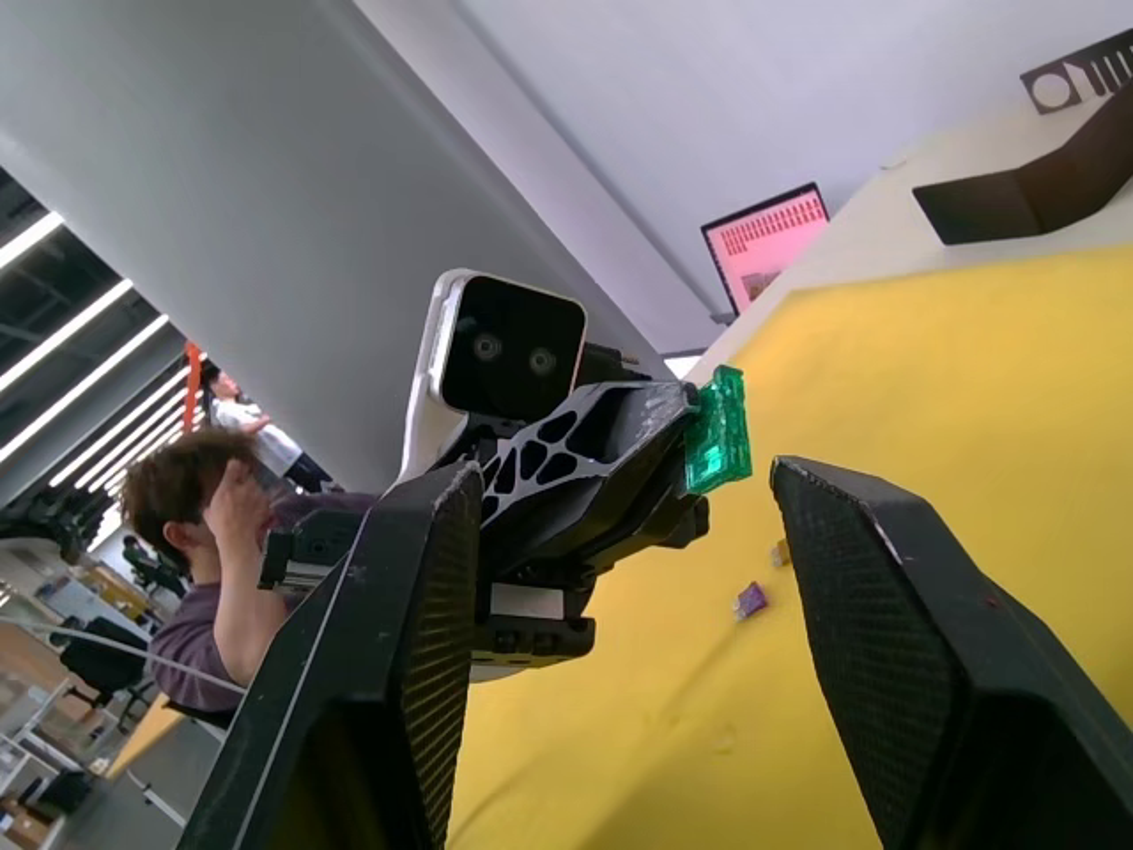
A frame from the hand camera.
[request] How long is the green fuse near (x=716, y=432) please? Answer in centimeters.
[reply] 1.8 centimeters
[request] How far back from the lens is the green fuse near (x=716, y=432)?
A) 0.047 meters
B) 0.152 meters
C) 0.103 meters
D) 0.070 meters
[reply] C)
